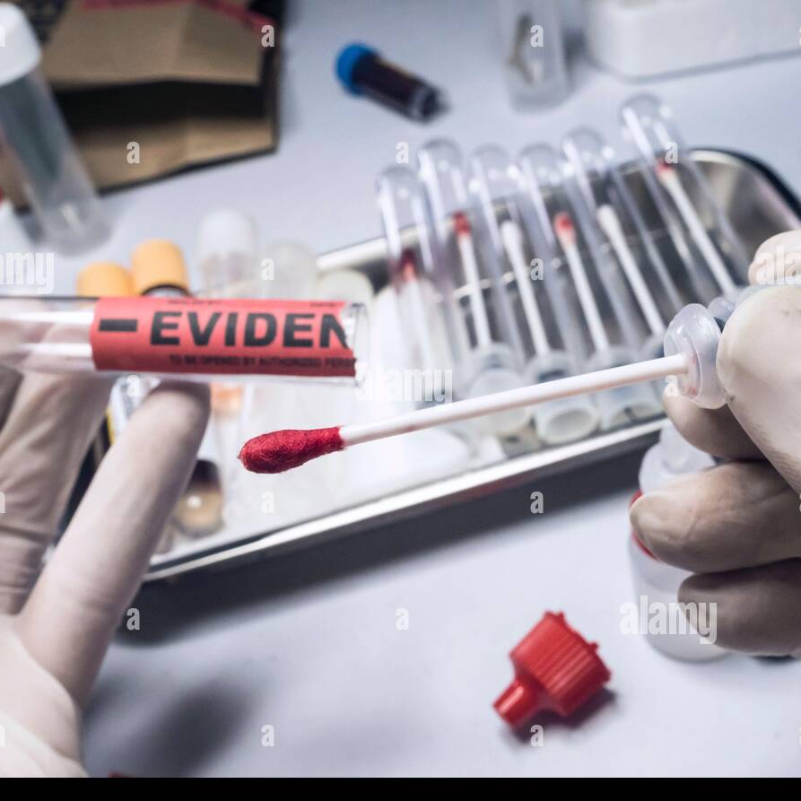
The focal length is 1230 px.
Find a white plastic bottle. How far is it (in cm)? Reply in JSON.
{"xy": [663, 573], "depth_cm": 32.8}
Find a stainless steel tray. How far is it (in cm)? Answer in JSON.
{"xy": [523, 466], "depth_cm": 34.7}
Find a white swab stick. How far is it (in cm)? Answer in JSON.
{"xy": [517, 399], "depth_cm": 24.1}
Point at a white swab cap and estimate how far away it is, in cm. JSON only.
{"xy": [709, 330], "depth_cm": 25.3}
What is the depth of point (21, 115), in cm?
45.1
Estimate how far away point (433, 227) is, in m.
0.41
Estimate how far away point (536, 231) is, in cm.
40.7
